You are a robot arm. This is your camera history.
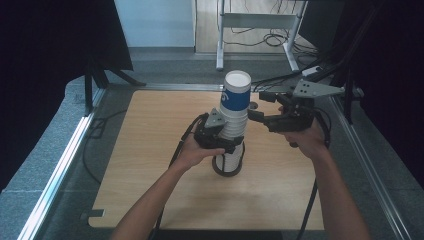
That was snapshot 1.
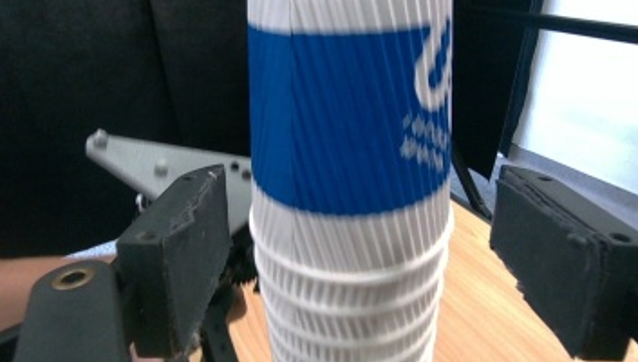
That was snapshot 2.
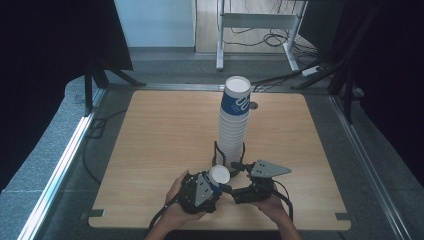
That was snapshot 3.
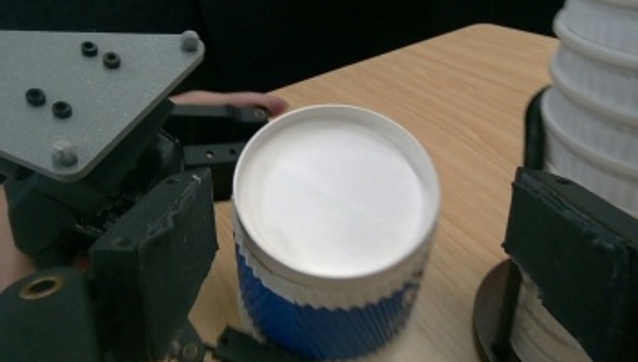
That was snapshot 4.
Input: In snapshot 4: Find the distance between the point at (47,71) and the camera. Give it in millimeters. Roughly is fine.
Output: About 119 millimetres.
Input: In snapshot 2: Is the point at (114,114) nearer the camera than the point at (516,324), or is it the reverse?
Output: The point at (516,324) sits closer.
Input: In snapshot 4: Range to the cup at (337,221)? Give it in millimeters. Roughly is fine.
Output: Looks like 139 millimetres.
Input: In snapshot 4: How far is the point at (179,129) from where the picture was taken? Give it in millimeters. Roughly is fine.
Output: The depth is 181 millimetres.
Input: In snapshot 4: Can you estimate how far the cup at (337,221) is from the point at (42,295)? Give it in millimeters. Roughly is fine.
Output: Straight line: 93 millimetres.
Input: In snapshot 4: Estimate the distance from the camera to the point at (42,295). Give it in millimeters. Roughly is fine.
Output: The point at (42,295) sits about 59 millimetres away.
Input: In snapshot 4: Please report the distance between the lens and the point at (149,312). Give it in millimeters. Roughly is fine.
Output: 64 millimetres or so.
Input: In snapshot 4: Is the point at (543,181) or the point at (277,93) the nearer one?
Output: the point at (543,181)
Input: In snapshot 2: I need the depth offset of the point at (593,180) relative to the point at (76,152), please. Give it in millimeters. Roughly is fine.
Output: The point at (593,180) is farther by 492 millimetres.
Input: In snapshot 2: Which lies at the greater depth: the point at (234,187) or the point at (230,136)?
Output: Farther: the point at (230,136)
